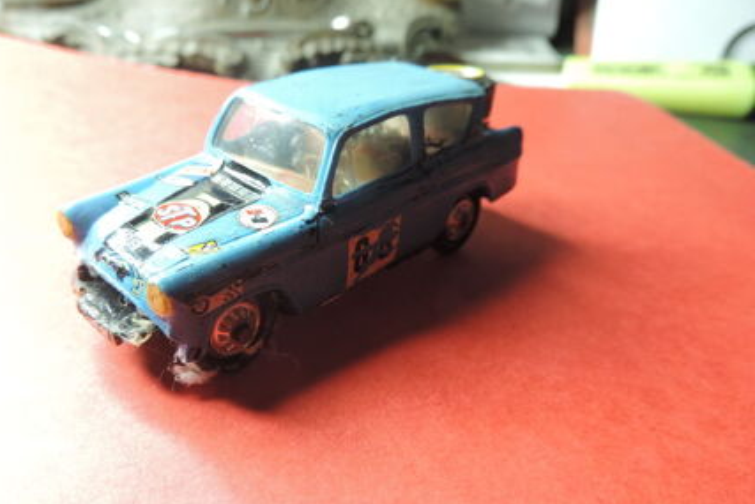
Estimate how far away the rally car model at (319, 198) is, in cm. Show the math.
Edge pixels: (78, 309), (494, 93)
Real size ≈ 9.0 cm
Apparent size = sqrt((494 - 78)^2 + (309 - 93)^2) = 469 px
Focal length ≈ 590 px
Distance = focal length * real size / apparent size = 590 * 9.0 / 469 = 11.3 cm
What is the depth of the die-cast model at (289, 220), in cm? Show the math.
Edge pixels: (77, 308), (493, 84)
Real size ≈ 9.1 cm
Apparent size = sqrt((493 - 77)^2 + (308 - 84)^2) = 472 px
Distance = focal length * real size / apparent size = 590 * 9.1 / 472 = 11.4 cm
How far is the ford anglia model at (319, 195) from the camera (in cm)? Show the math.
Edge pixels: (78, 309), (494, 88)
Real size ≈ 9.1 cm
Apparent size = sqrt((494 - 78)^2 + (309 - 88)^2) = 471 px
Distance = focal length * real size / apparent size = 590 * 9.1 / 471 = 11.4 cm
